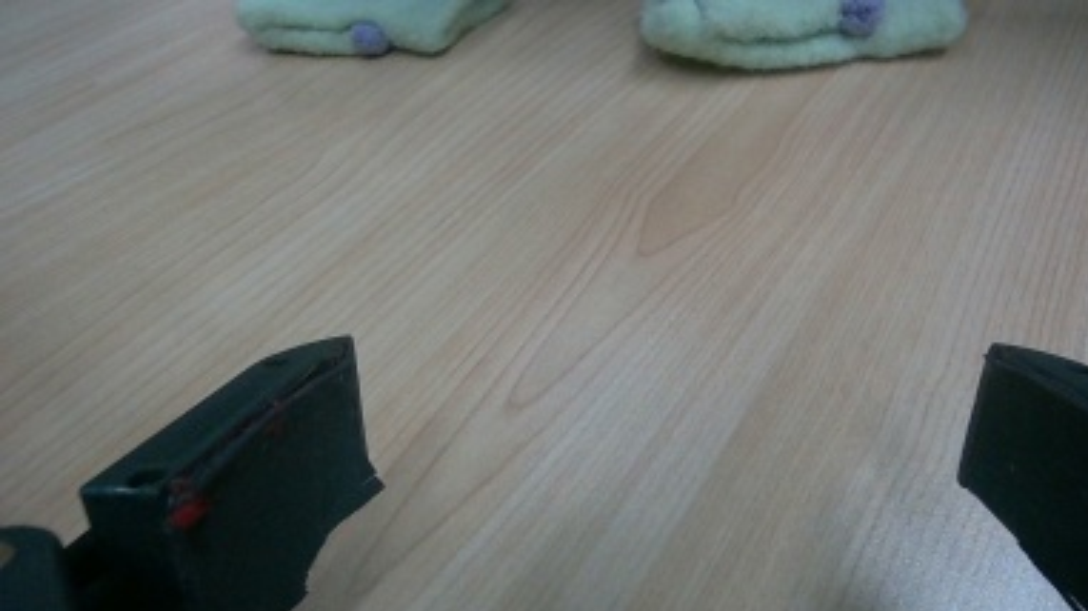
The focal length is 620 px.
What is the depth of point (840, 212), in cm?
18.0
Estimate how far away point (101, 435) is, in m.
0.152
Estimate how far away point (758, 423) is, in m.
0.137
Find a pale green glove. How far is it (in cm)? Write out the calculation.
Pixel: (749, 35)
Edges: (643, 34), (958, 34)
Size in the image = 958 - 643 = 315 px
Physical size ~ 11.4 cm
Depth = focal length * physical size / size in the image = 620 * 11.4 / 315 = 22.4 cm
